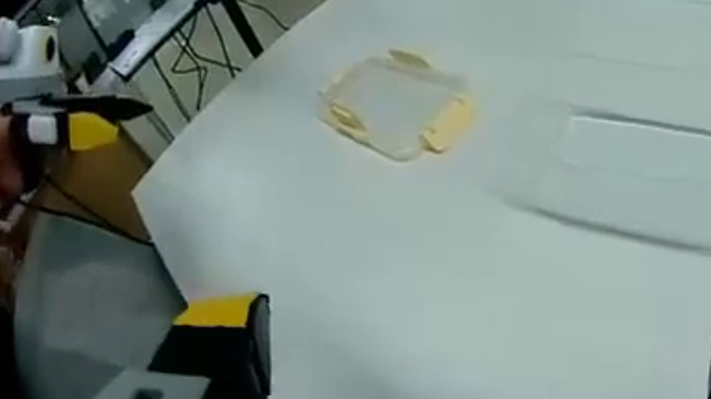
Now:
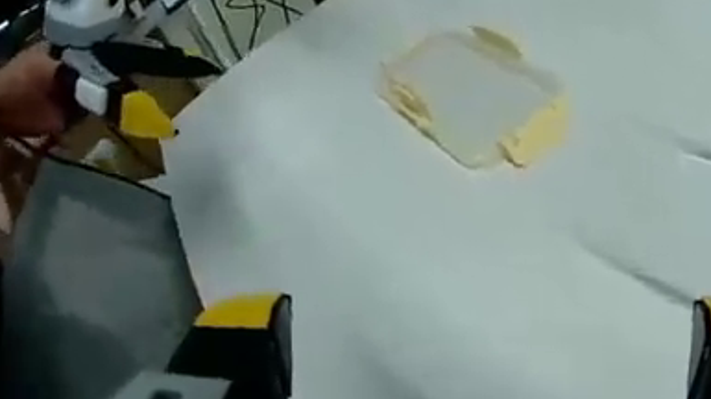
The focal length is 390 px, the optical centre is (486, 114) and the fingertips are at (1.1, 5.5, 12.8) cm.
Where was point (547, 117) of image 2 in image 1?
[456, 109]
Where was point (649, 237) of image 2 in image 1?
[553, 186]
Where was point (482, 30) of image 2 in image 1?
[397, 52]
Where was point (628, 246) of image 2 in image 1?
[537, 195]
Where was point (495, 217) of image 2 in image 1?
[424, 192]
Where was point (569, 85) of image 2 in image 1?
[475, 81]
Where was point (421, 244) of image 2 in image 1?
[369, 226]
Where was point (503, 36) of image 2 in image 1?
[413, 54]
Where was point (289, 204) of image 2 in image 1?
[258, 223]
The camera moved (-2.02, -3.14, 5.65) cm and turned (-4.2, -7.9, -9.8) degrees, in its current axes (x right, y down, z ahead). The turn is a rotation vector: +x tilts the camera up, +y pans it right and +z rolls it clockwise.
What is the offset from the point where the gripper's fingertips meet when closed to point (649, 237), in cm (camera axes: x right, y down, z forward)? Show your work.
In image 1: (553, 186)
Lens distortion: too large to triangulate
Depth: about 21.2 cm
Right of the camera: about 9.8 cm
Down from the camera: about 7.4 cm
Offset = (right, down, depth) - fingertips = (9.8, 7.4, 21.2) - (1.1, 5.5, 12.8) = (8.7, 1.9, 8.4) cm
Between the fingers? no
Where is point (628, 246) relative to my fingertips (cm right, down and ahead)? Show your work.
In image 1: (537, 195)
Lens distortion: too large to triangulate
Depth: about 21.1 cm
Right of the camera: about 8.5 cm
Down from the camera: about 7.8 cm
Offset = (right, down, depth) - fingertips = (8.5, 7.8, 21.1) - (1.1, 5.5, 12.8) = (7.4, 2.3, 8.3) cm
Between the fingers? no
